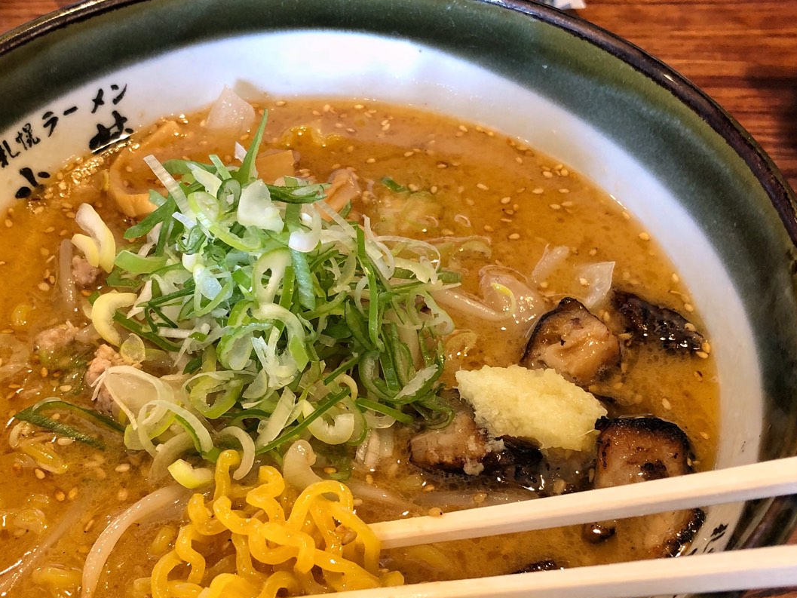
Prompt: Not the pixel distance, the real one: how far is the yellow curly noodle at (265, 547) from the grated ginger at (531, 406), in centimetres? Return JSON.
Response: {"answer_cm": 6.5}

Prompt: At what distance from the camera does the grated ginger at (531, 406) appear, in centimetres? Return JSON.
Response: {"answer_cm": 25.2}

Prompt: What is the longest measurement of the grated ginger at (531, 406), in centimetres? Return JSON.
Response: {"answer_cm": 3.1}

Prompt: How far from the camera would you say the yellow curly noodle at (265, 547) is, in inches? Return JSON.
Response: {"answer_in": 9.3}

